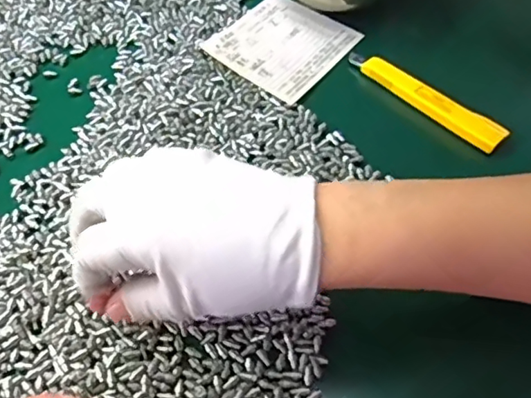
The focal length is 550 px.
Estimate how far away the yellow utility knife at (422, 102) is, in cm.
40.7
